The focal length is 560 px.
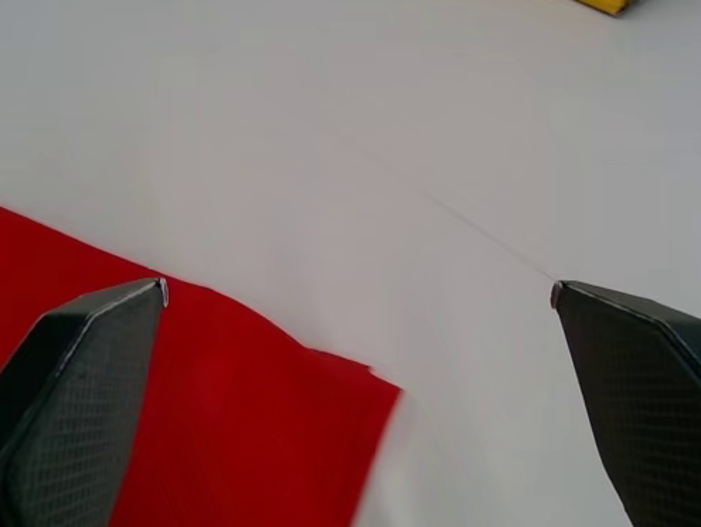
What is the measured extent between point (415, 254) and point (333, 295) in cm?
4.2

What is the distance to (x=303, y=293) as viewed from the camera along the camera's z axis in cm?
21.4

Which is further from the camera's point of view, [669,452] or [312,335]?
[312,335]

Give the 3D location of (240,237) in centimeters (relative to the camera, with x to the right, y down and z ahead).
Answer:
(-4.6, -1.1, 22.9)

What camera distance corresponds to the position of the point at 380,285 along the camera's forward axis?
0.221m

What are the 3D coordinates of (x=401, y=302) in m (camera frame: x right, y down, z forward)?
(0.019, 0.015, 0.217)

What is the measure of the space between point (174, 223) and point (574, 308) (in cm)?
17.6

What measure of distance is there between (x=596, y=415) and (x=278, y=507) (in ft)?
0.351

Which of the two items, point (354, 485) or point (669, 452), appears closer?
point (669, 452)

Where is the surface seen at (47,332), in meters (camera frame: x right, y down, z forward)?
(-0.038, 0.009, 0.069)

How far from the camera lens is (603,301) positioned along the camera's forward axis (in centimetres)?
8.7

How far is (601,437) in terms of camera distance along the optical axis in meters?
0.087

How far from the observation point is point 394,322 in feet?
0.689

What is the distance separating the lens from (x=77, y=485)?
0.065 meters

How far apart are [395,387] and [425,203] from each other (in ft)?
0.313

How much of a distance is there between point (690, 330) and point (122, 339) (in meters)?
0.077

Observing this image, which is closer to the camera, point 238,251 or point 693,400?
point 693,400

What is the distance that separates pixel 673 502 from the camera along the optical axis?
70 mm

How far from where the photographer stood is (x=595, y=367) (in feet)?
0.293

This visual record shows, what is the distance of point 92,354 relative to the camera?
2.75 inches

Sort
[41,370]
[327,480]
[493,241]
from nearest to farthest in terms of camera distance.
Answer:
[41,370] → [327,480] → [493,241]

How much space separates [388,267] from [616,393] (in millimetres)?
148

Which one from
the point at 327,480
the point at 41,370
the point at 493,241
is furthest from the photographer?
the point at 493,241
